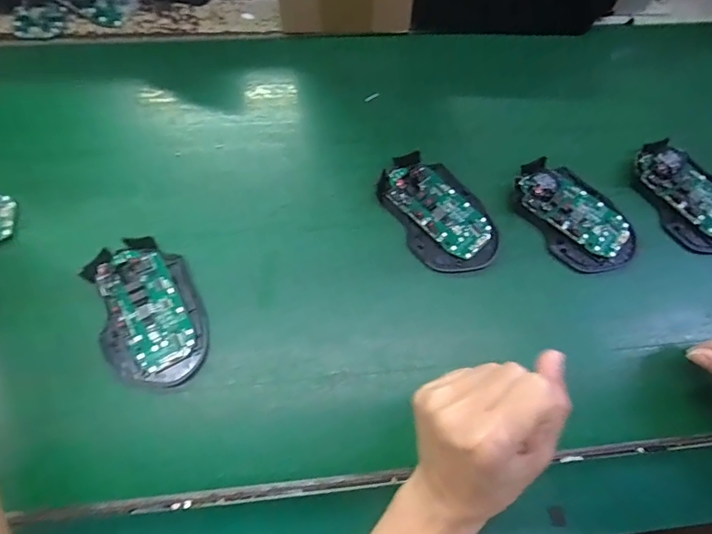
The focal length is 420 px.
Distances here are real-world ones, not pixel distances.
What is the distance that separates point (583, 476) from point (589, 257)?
0.556 ft

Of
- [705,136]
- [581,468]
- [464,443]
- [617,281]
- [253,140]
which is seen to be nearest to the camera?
[464,443]

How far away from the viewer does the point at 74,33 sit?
419 millimetres

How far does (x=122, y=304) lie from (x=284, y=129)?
198 millimetres

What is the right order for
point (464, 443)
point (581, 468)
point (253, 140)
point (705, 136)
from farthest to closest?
point (705, 136) → point (253, 140) → point (581, 468) → point (464, 443)

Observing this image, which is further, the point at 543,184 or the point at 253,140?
the point at 253,140

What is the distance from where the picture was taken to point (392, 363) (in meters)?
0.319

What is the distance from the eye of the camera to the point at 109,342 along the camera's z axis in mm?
324

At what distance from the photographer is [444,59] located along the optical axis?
23.41 inches

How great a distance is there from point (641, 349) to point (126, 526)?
409mm

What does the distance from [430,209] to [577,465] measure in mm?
223

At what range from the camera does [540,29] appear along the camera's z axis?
18.24 inches

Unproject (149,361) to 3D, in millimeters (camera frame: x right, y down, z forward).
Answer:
(-149, 69, 316)

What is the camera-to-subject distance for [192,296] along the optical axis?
1.108ft

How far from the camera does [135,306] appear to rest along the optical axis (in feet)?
1.075

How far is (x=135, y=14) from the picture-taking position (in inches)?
16.67

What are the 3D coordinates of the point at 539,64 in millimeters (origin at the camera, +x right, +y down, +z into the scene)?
(230, -251, 519)

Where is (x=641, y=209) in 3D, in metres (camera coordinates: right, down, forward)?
(0.255, -0.050, 0.362)

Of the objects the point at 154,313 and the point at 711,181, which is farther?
the point at 711,181

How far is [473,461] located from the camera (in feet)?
0.648

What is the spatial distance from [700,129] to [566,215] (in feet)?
0.758

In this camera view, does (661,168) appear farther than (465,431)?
Yes

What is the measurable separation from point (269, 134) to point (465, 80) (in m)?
0.339
